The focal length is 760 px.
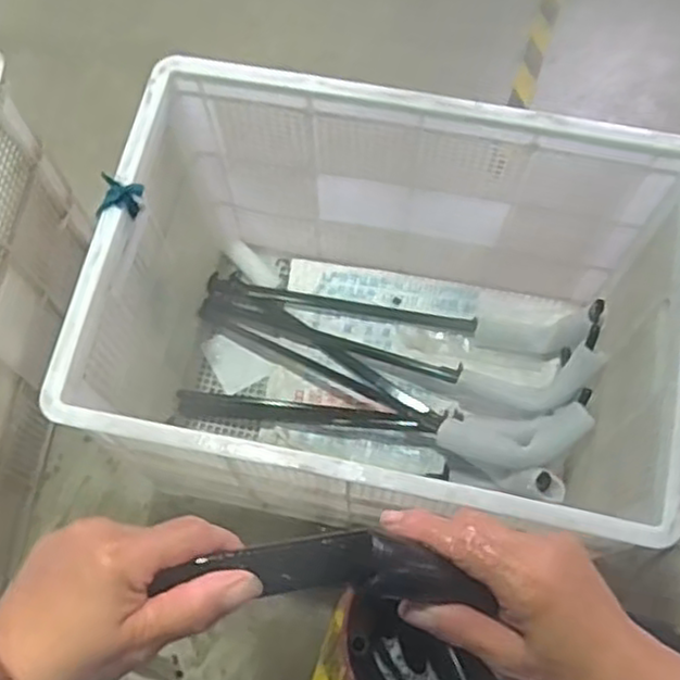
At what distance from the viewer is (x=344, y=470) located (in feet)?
3.072

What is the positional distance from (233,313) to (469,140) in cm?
59.8

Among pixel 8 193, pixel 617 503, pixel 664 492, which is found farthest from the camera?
pixel 8 193

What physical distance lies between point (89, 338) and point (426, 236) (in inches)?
27.53

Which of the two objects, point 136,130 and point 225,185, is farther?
point 225,185

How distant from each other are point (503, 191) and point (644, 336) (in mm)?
343

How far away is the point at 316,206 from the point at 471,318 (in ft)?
1.284

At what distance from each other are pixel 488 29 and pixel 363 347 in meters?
0.924

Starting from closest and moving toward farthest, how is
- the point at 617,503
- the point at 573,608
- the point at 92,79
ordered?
the point at 573,608, the point at 617,503, the point at 92,79

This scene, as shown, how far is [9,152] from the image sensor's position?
4.170 feet

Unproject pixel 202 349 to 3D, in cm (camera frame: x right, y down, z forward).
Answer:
(-27.6, 2.1, 153.5)

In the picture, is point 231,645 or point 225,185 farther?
point 225,185

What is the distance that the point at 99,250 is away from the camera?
1054mm

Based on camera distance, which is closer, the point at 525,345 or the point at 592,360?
the point at 592,360

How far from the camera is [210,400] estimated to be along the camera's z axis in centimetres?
149.6

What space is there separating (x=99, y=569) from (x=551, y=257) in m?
1.253

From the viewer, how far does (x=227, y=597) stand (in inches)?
13.05

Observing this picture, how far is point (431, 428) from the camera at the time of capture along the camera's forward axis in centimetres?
136.4

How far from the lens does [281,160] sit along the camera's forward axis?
135.6cm

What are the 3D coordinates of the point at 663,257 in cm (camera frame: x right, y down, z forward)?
(47.2, -11.7, 113.5)

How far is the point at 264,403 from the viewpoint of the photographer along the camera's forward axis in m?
1.499

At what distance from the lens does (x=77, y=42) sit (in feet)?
6.548

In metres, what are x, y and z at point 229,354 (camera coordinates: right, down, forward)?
(-0.221, 0.032, 1.527)
